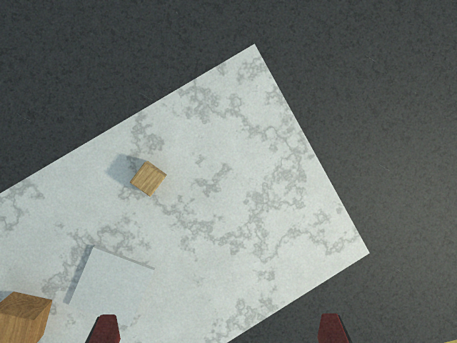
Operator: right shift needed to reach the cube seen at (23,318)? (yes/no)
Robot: No.
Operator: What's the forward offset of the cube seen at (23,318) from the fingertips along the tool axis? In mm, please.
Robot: 181 millimetres from the fingertips.
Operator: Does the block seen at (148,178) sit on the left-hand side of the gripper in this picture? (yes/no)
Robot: Yes.
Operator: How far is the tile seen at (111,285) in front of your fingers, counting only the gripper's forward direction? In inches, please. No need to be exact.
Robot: Something like 9 inches.
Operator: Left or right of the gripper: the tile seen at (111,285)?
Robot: From what I can see, left.
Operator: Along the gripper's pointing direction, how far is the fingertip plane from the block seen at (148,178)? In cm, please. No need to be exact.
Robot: About 26 centimetres, forward only.
